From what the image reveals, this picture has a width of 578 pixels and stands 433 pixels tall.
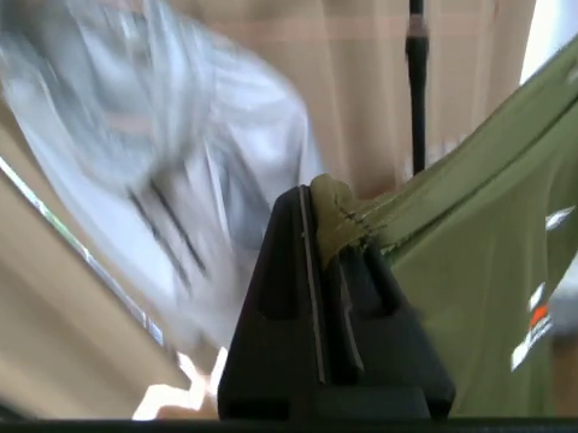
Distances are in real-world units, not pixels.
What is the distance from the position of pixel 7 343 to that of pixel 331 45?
0.775m

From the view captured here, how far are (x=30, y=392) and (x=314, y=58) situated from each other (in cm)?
81.0

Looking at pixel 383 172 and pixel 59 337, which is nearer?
pixel 59 337

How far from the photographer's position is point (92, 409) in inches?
32.46

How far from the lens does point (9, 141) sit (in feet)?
1.686

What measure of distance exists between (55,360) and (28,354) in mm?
58

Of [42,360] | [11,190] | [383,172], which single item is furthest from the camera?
[383,172]

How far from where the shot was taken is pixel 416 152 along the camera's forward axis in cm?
69.0

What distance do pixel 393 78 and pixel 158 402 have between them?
3.065 feet

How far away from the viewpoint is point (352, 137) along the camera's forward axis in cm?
85.8

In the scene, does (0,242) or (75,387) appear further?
(75,387)

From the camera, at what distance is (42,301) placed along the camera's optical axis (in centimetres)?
65.7

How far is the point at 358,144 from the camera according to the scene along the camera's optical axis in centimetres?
88.2

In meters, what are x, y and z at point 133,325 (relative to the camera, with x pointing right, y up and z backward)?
(-0.319, -0.223, -0.793)

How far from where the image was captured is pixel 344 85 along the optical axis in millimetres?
779

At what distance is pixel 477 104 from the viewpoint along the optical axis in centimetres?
104.3

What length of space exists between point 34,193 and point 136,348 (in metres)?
0.408

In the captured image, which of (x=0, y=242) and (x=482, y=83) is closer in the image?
(x=0, y=242)

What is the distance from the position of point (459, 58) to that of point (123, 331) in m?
0.958

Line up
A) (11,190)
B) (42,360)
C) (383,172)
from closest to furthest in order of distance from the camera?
(11,190) < (42,360) < (383,172)

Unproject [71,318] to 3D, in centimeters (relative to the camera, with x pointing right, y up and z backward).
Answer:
(-39.5, -18.5, -70.1)

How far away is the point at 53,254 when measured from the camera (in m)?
0.629

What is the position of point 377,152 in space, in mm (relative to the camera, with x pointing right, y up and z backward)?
(209, 152, -927)
